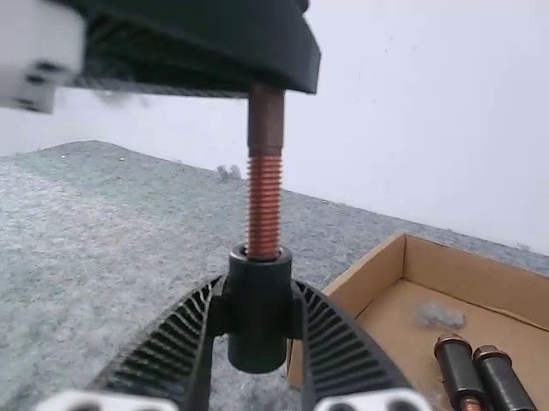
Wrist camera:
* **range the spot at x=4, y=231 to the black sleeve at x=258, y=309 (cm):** 34.7
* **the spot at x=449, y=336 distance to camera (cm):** 22.5
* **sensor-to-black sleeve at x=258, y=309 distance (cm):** 10.7
